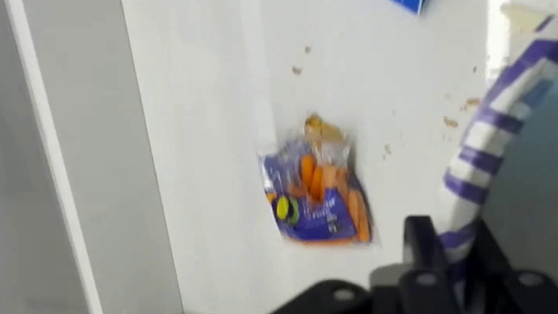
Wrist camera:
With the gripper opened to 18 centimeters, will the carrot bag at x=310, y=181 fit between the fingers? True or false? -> true
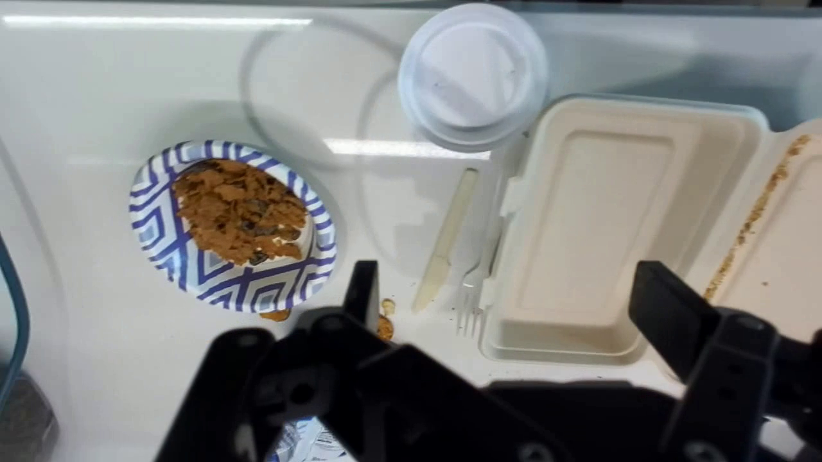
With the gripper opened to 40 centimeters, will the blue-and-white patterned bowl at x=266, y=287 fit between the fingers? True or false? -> true
